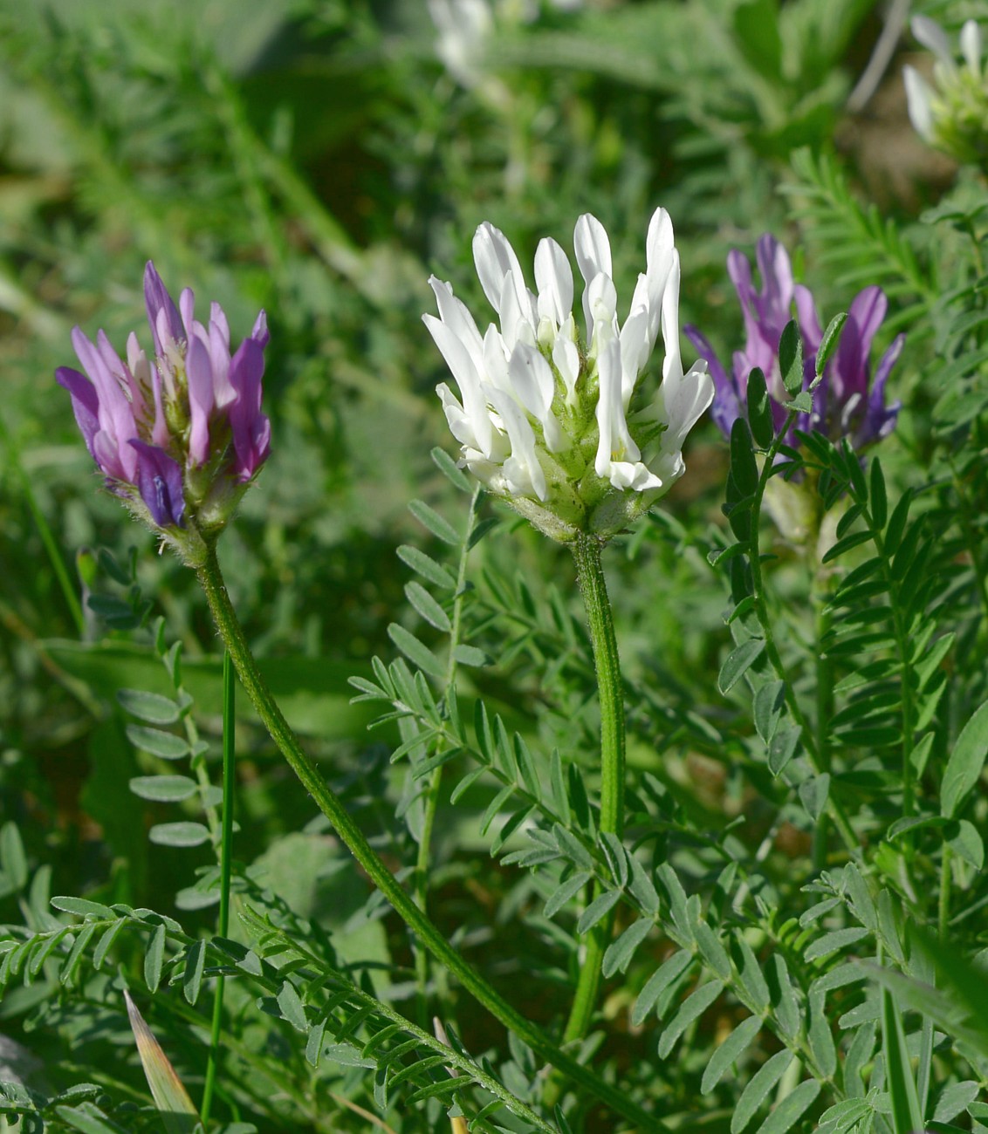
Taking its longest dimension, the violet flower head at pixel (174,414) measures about 3.1 centimeters.
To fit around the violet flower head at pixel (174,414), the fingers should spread 2.0 centimeters.
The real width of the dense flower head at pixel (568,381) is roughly 3.1 centimeters.
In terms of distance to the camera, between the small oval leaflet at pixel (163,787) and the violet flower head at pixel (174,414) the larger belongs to the small oval leaflet.
